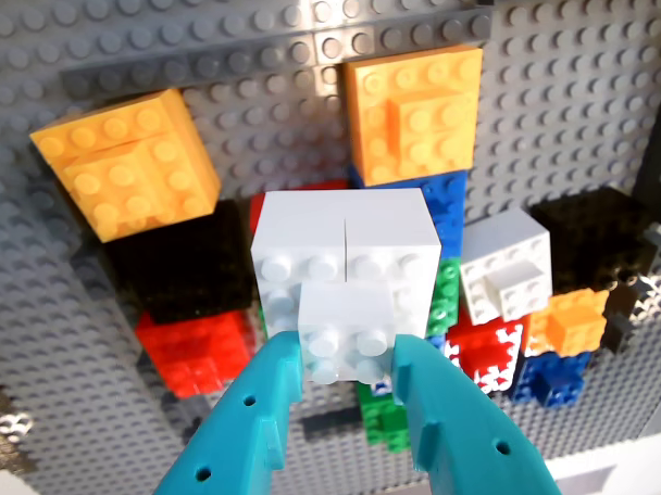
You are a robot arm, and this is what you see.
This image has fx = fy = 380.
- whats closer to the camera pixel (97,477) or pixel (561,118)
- It looks like pixel (561,118) is nearer.
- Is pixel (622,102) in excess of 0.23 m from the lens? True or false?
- False
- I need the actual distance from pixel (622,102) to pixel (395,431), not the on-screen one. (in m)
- Estimated: 0.144 m.
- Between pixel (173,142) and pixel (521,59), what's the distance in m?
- I get 0.100 m.
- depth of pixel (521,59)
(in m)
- It's 0.109 m away.
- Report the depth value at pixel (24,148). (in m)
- I'd say 0.103 m.
